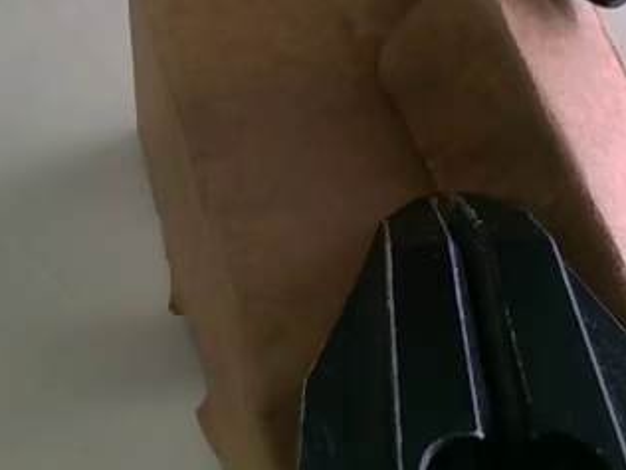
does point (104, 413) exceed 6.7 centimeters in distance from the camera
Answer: yes
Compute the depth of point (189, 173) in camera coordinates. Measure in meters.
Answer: 0.101
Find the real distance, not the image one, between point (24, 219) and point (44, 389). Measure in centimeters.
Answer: 3.1
